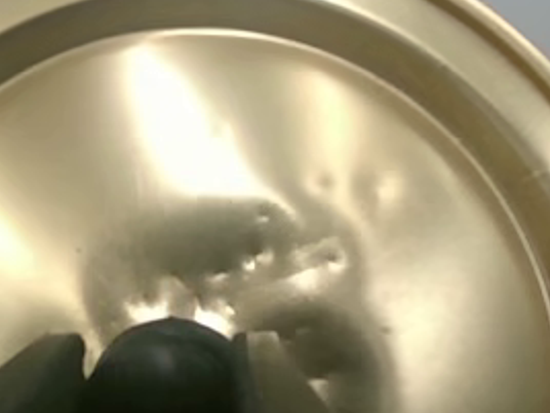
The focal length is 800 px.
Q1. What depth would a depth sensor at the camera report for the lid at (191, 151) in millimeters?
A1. Around 146 mm

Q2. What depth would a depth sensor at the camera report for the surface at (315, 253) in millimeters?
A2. Around 144 mm

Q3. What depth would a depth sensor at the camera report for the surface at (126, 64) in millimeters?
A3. Around 148 mm

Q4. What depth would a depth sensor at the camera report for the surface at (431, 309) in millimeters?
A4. Around 143 mm

